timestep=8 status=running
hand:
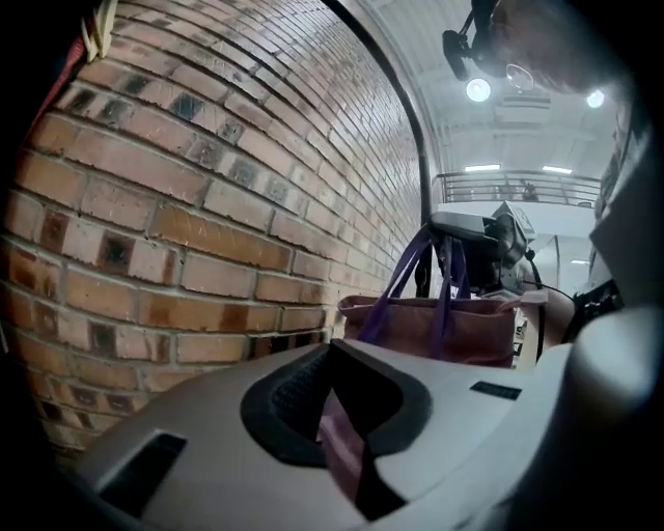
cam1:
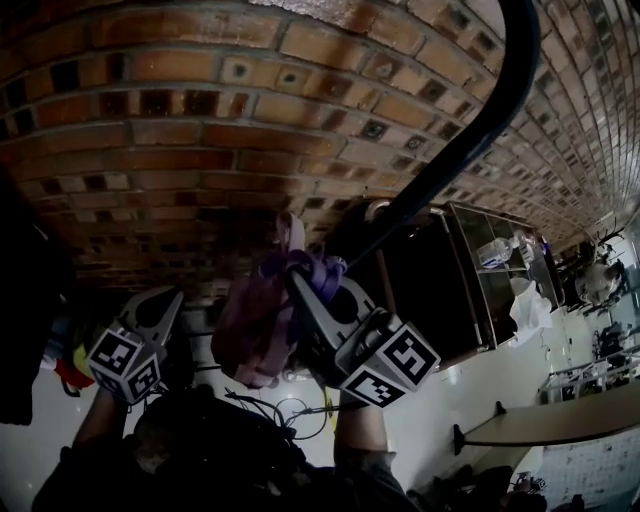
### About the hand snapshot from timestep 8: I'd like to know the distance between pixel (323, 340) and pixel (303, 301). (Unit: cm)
15.4 cm

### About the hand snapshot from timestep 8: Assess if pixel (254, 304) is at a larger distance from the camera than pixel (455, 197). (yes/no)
no

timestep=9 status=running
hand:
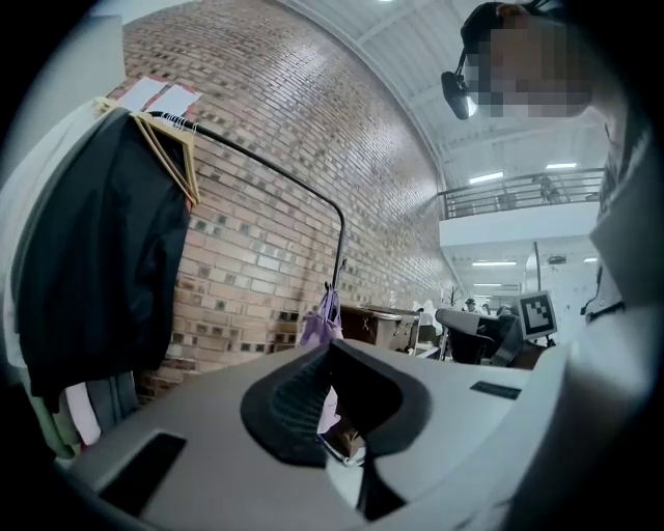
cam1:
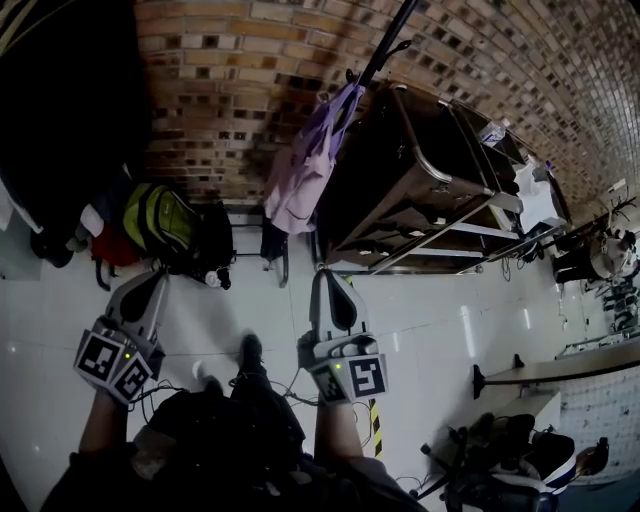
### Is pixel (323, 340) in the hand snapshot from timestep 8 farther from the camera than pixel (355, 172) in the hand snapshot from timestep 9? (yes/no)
no

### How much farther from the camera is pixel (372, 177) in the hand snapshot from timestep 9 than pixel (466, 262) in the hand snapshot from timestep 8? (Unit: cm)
124.7 cm

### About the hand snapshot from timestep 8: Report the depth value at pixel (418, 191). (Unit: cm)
130.5 cm

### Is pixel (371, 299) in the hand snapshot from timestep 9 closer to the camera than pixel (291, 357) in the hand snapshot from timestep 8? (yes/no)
no

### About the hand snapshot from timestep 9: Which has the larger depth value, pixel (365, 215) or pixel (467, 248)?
pixel (467, 248)

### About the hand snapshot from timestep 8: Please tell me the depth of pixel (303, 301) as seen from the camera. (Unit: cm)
36.1 cm

